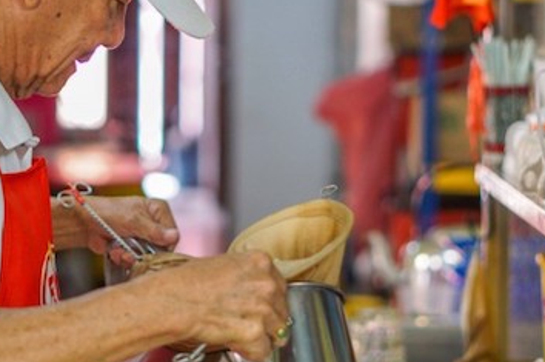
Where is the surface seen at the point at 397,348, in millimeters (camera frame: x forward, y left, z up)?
(3360, -298, -398)

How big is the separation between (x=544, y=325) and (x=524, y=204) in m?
0.72

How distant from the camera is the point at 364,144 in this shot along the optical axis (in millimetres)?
7711

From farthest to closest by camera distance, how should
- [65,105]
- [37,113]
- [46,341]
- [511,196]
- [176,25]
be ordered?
[65,105] > [37,113] > [511,196] > [176,25] > [46,341]

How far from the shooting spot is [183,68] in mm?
16046

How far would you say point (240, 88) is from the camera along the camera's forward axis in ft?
33.5

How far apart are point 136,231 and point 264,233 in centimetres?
39

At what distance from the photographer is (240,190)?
10.3 meters

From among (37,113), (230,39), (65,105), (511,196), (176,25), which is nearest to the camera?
(176,25)

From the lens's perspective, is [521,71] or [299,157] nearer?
[521,71]

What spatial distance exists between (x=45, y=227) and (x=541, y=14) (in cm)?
576

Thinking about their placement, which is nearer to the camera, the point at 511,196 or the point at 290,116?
the point at 511,196

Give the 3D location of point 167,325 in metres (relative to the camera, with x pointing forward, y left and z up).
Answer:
(1.46, 0.11, -0.15)

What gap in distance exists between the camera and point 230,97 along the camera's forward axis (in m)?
11.1

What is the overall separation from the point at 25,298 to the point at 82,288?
647 centimetres

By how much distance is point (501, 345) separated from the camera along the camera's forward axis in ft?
11.0

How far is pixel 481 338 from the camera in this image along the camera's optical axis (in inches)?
131

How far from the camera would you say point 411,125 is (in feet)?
24.7

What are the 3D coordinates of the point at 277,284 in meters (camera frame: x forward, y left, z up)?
(1.53, -0.01, -0.11)

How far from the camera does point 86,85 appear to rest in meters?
15.1

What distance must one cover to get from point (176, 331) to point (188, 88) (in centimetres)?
1469

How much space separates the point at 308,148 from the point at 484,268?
22.4 ft

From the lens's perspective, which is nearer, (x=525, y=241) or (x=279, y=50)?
(x=525, y=241)
